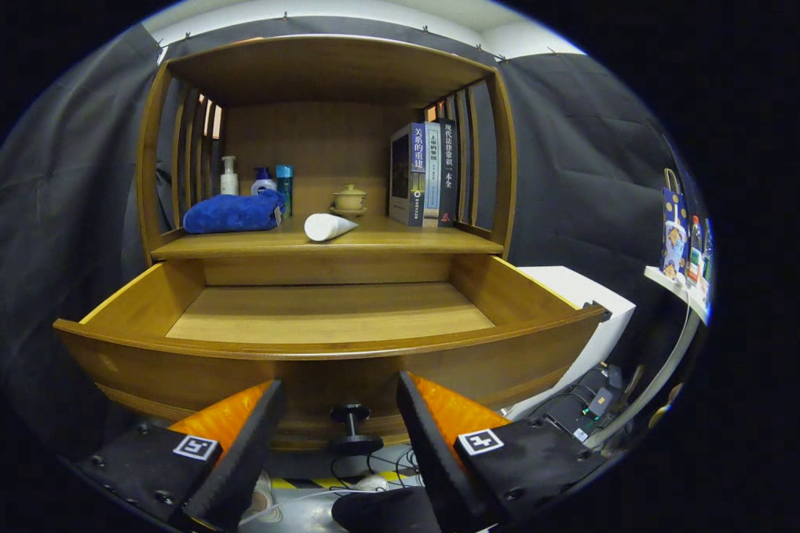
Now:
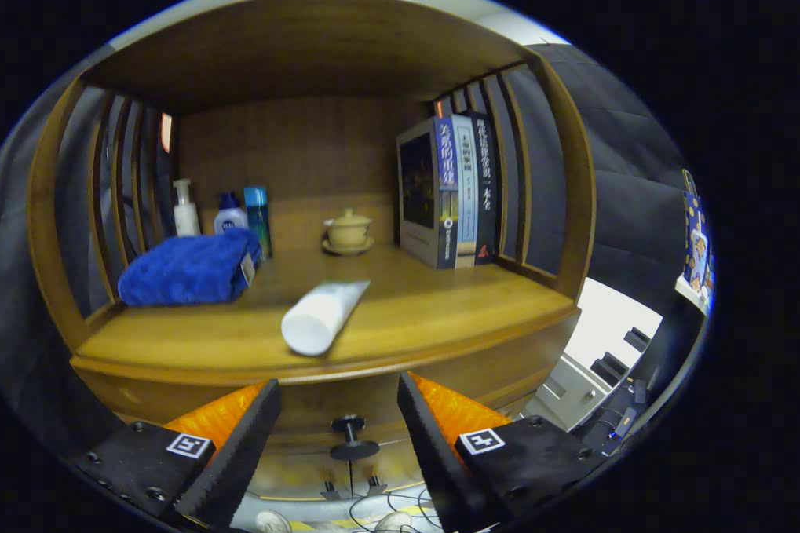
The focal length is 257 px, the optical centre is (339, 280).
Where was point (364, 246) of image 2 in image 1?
[361, 211]
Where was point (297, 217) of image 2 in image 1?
[313, 189]
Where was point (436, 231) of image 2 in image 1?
[408, 199]
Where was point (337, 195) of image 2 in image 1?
[345, 176]
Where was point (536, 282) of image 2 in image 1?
[479, 236]
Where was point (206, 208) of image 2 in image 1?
[245, 178]
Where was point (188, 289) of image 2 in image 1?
[241, 218]
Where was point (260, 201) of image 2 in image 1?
[287, 175]
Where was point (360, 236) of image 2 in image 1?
[358, 203]
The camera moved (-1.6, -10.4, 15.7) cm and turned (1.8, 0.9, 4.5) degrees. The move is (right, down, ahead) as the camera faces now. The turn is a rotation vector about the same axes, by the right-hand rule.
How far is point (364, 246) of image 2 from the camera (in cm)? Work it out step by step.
In image 1: (361, 211)
Lens distortion: too large to triangulate
Depth by eye ≈ 43.4 cm
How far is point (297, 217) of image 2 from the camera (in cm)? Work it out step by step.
In image 1: (313, 189)
Lens distortion: too large to triangulate
Depth by eye ≈ 48.6 cm
